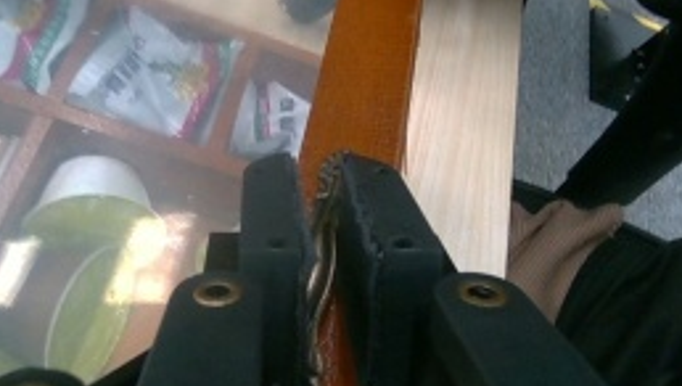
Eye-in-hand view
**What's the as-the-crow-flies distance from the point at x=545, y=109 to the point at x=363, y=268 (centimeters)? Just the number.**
139.5

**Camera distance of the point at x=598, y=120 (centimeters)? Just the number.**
143.7

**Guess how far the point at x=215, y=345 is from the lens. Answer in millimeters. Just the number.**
63

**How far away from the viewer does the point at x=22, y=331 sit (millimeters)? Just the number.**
155

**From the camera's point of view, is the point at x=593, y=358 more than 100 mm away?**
Yes

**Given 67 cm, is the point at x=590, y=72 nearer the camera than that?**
No

